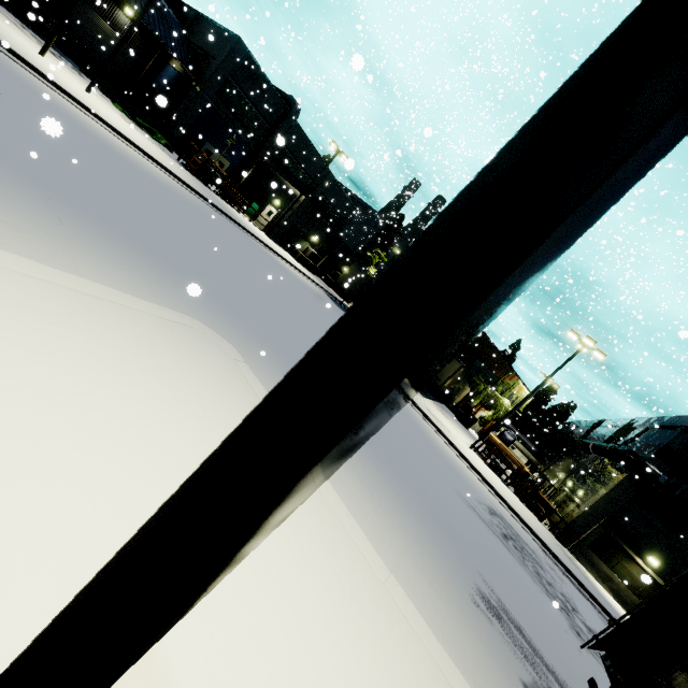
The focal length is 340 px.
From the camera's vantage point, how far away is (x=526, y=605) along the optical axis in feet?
29.0

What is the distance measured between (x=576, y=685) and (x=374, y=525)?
616 cm

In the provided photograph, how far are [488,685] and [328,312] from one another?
21327mm

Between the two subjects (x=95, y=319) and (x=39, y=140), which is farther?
(x=39, y=140)

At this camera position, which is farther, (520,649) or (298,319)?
(298,319)

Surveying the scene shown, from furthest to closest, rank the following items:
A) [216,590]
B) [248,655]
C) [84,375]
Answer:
[84,375], [216,590], [248,655]

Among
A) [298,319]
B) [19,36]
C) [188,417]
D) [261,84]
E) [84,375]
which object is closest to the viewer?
[84,375]

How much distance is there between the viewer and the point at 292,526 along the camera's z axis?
13.5 feet

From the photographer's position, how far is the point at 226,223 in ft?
69.4

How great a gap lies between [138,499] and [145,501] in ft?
0.21

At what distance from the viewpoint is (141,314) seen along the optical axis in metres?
5.24

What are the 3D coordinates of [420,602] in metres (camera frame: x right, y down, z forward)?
(1.21, 4.06, 5.40)

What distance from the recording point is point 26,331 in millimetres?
3408

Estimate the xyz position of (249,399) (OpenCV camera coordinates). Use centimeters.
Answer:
(-156, 92, 572)

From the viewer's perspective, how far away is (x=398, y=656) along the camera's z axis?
378cm

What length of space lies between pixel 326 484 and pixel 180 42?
37688 millimetres

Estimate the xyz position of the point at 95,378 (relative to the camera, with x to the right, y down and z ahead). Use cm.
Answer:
(-260, 36, 359)

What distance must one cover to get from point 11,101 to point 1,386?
1103cm

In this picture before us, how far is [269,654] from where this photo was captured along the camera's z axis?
2.77m

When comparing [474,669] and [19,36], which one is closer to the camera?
[474,669]

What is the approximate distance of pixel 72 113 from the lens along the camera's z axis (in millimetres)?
13250

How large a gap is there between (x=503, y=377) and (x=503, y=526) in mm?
29343

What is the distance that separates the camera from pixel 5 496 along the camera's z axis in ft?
7.45
